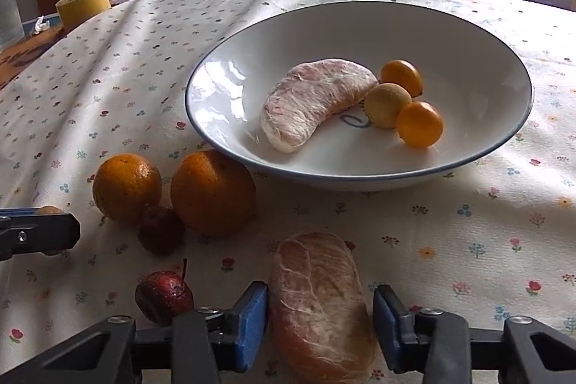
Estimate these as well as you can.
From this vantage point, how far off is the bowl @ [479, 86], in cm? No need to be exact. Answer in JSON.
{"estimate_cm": 25}
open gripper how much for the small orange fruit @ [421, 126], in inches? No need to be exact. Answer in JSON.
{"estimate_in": 1}
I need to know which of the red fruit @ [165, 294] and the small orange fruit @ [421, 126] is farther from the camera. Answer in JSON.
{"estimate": "small orange fruit"}
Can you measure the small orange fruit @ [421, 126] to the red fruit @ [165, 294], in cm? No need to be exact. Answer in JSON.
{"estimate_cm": 15}
